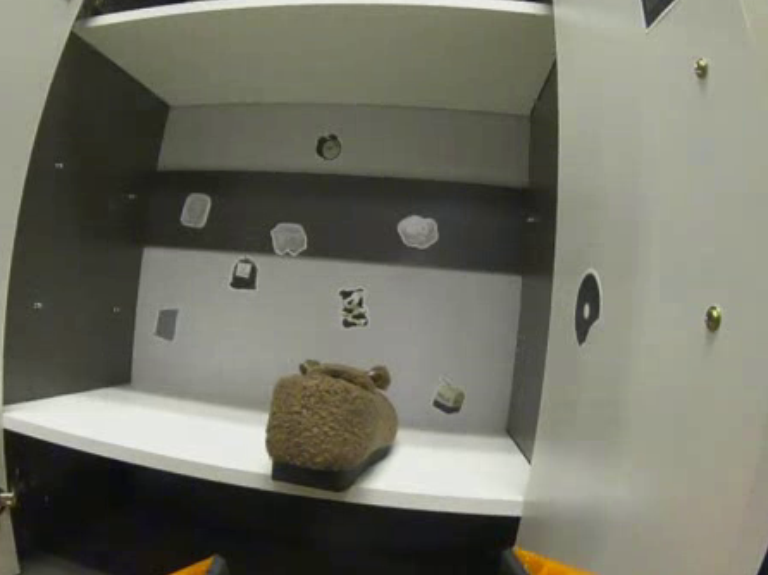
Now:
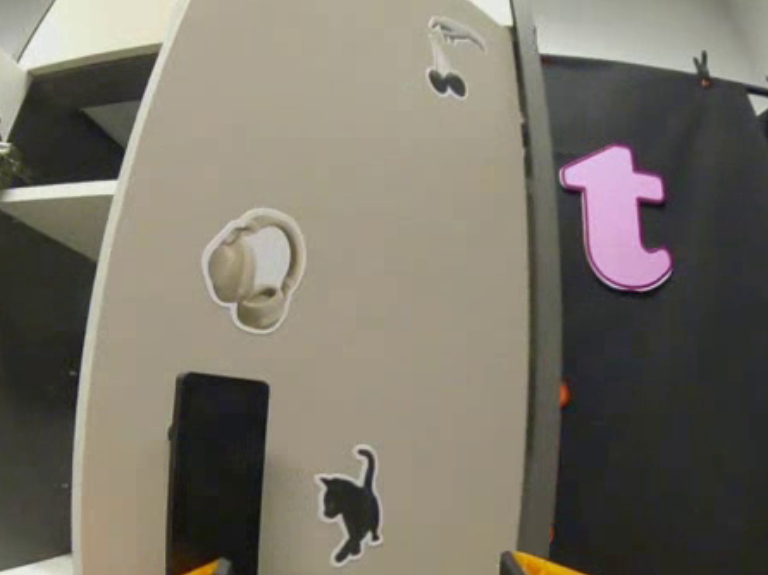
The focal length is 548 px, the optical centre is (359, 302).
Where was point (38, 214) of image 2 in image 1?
[122, 36]
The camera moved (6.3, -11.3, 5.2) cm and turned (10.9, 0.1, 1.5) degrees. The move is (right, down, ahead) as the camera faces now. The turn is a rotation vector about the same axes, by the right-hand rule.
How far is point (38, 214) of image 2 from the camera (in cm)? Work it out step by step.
Match in image 1: (122, 36)
Lens distortion: too large to triangulate
Depth ≈ 48.2 cm
